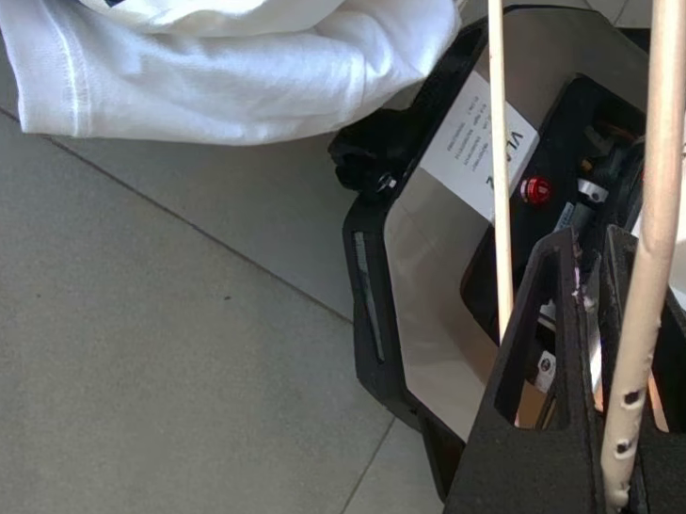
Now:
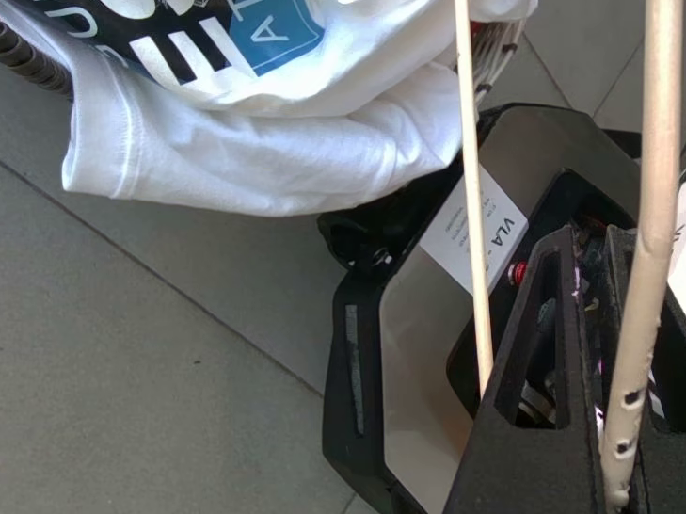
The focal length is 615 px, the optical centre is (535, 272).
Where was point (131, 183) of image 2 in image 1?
[86, 119]
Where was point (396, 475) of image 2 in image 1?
[419, 398]
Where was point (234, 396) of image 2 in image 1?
[267, 329]
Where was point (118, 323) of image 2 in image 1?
[145, 264]
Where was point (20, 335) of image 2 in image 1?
[54, 281]
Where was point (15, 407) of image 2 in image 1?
[61, 348]
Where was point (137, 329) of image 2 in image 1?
[164, 269]
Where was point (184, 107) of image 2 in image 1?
[126, 33]
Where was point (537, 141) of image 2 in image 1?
[543, 46]
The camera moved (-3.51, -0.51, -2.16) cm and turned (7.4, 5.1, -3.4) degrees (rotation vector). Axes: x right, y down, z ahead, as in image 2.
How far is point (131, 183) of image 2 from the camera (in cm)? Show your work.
In image 1: (86, 119)
Lens distortion: small
Corrected for the turn = (86, 119) rotated by (-7.4, -5.1, 3.4) degrees = (18, 164)
Parallax in x = 18 - 131 = -113 px
Pixels from centre = 18 - 535 = -517 px
Depth = (focal length * move right - pixels from centre * move ahead) / parallax = (615 * (-3.51) - (-517) * (-2.16)) / (-113) = (-2158.65 - 1116.72) / (-113) = -3275.37 / (-113) = 29.0 cm
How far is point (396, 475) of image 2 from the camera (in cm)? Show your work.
In image 1: (419, 398)
Lens distortion: small
Corrected for the turn = (419, 398) rotated by (-7.4, -5.1, 3.4) degrees = (346, 478)
Parallax in x = 346 - 396 = -50 px
Pixels from centre = 346 - 535 = -189 px
Depth = (focal length * move right - pixels from centre * move ahead) / parallax = (615 * (-3.51) - (-189) * (-2.16)) / (-50) = (-2158.65 - 408.24) / (-50) = -2566.89 / (-50) = 51.3 cm
